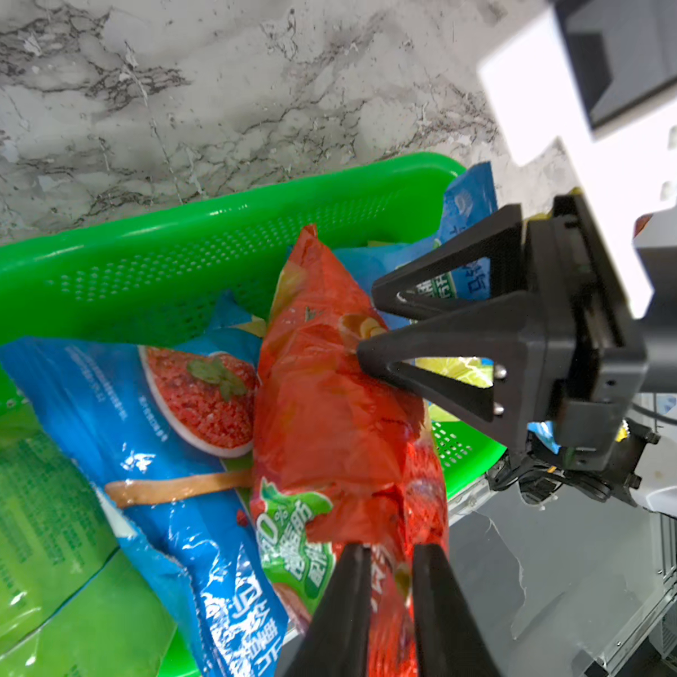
Q: Find which of the blue tomato bag @ (143, 412) and the bright green basket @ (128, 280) is closer to the robot's fingertips.
A: The answer is the blue tomato bag.
Q: sideways offset the red potato chips bag @ (350, 483) vs gripper
In metres, please.
A: 0.013 m left, roughly.
Q: find the forward offset of the red potato chips bag @ (350, 483) from the fingertips along the tool axis
In metres, please.
A: 0.024 m ahead.
